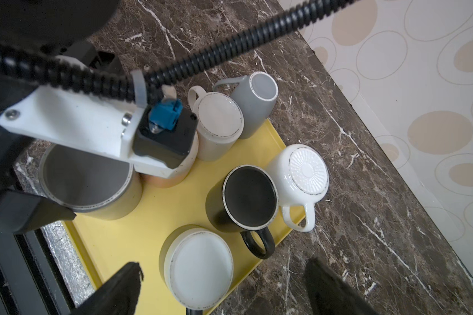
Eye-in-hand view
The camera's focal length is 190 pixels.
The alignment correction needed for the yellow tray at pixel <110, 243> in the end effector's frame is 15.3 cm left and 11.9 cm down.
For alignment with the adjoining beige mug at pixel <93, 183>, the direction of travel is left.
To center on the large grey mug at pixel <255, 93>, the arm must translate right.
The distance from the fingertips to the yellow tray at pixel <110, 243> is 22.9 cm.
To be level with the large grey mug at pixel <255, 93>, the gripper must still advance 23.7 cm.
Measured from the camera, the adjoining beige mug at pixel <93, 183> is 17.3 cm away.
